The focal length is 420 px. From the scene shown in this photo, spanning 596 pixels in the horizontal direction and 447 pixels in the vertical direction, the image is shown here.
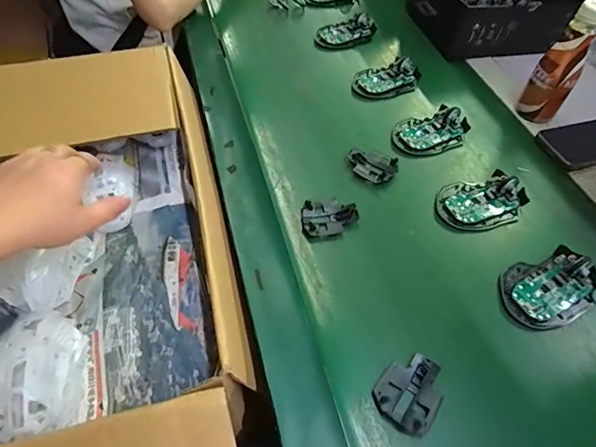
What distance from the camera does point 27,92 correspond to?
1.878 ft

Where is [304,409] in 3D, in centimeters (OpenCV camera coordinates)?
(0.5, 16.2, 36.9)

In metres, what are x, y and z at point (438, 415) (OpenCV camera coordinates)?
(0.121, 0.164, 0.359)

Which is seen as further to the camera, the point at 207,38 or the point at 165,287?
the point at 207,38

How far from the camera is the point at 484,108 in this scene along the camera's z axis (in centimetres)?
66.5

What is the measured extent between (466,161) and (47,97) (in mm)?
582

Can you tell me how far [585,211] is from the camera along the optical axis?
53.6 centimetres

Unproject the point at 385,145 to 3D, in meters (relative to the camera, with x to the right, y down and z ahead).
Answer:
(0.119, -0.106, 0.567)

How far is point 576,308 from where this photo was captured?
43.1 centimetres

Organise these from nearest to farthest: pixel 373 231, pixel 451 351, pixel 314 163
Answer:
pixel 451 351, pixel 373 231, pixel 314 163

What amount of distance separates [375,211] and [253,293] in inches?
7.10

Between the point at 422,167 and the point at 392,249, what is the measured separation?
5.29 inches

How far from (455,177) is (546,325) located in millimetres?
210

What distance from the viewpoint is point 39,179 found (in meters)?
0.371

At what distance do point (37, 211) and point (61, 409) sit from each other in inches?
6.70

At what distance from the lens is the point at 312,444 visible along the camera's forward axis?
352 millimetres

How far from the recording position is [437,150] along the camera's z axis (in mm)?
566

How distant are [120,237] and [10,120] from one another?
240mm

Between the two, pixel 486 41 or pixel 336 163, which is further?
pixel 486 41

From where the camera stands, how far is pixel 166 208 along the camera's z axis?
1.760ft

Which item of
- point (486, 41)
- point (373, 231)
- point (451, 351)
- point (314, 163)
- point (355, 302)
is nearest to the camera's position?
point (451, 351)

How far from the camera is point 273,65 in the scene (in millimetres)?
692
